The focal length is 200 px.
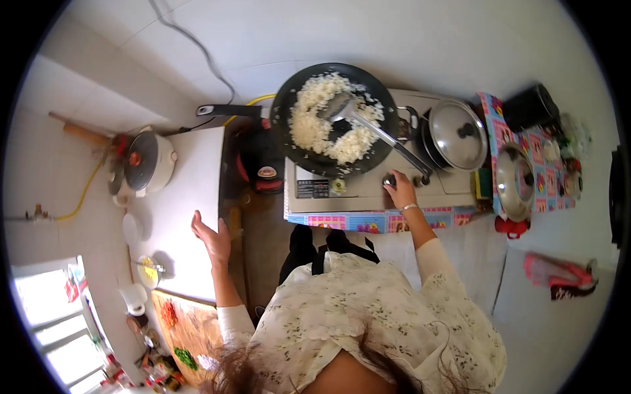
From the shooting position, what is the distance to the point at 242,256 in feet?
3.863

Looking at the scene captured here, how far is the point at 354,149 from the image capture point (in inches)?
20.65

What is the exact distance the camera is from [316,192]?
624 millimetres

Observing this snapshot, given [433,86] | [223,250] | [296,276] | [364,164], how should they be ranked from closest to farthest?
[223,250], [296,276], [364,164], [433,86]

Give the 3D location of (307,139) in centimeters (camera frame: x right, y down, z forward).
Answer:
(-2.2, -15.6, 53.8)

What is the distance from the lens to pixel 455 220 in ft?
2.299

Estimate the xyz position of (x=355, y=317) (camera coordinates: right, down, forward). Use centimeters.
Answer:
(4.8, 14.4, 21.1)

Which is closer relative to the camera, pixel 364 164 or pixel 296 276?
pixel 296 276

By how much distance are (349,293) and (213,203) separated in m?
0.582

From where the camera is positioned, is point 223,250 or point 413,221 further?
point 413,221

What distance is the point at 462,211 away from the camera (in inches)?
27.17

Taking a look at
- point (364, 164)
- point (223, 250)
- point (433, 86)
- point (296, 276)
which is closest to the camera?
point (223, 250)

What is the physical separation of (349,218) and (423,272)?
37.4cm

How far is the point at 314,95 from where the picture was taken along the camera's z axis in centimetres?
52.5

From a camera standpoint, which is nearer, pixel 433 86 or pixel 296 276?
pixel 296 276

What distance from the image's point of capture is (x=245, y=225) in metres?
1.237

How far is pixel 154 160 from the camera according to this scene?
1.791 ft

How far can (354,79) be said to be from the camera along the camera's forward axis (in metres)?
0.507

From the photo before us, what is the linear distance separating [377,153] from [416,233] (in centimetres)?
22.8

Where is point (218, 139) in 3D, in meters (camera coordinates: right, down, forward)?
(-0.362, -0.214, 0.678)

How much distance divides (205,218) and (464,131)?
91.4cm

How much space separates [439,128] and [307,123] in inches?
16.21

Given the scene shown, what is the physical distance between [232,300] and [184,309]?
0.487 meters
